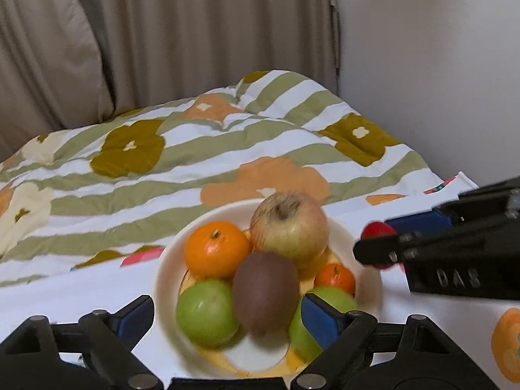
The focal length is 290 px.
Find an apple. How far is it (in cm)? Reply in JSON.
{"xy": [289, 225], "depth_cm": 22.9}
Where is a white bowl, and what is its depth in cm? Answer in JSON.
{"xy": [162, 271], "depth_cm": 25.3}
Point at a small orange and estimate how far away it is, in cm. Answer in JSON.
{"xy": [336, 278], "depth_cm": 21.9}
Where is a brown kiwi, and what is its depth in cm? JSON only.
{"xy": [265, 292], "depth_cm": 19.0}
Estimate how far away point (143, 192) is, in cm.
69.0
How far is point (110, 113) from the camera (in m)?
1.014
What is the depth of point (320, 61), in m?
1.103
